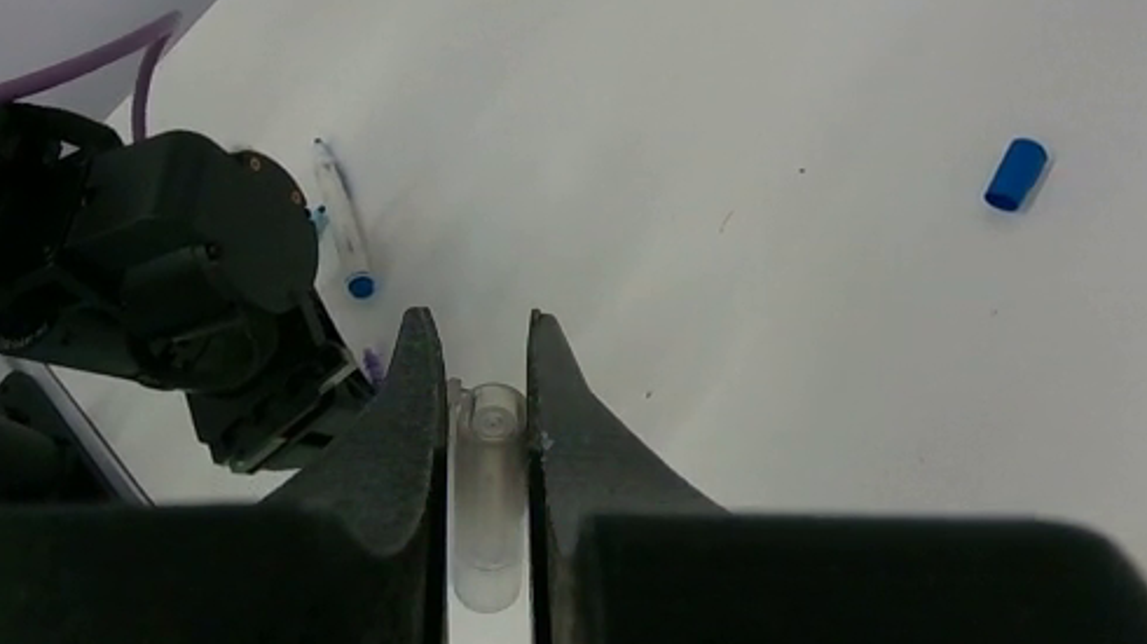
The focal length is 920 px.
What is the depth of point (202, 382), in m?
0.357
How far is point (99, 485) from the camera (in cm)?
53.3
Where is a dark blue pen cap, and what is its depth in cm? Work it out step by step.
Position in the image: (1017, 174)
Opposite edges: (1001, 212), (1036, 140)
Apparent size = √((1036 − 1001)² + (212 − 140)²) = 80 px
True size ≈ 3.6 cm
Distance from the camera = focal length × true size ÷ apparent size = 920 × 3.6 ÷ 80 = 41.4 cm
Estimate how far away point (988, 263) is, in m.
0.396
